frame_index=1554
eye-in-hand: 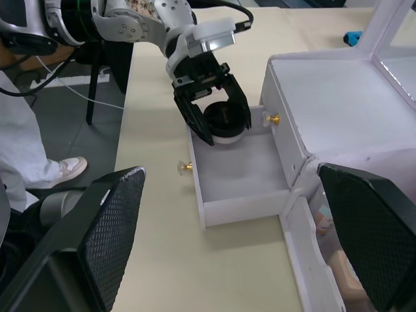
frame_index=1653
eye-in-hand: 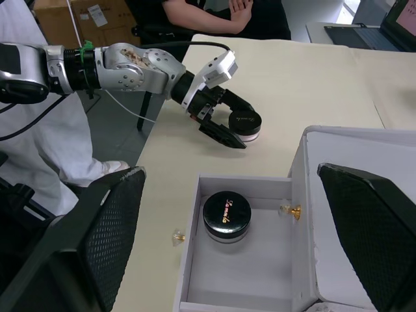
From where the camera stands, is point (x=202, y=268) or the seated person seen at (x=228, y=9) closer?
Point (x=202, y=268)
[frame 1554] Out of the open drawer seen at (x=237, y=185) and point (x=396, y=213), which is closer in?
Point (x=396, y=213)
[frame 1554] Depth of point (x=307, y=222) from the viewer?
0.243 metres
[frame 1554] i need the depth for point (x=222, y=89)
0.461 metres
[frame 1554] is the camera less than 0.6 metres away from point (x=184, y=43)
Yes
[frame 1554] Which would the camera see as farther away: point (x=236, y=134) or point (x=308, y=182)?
Point (x=236, y=134)
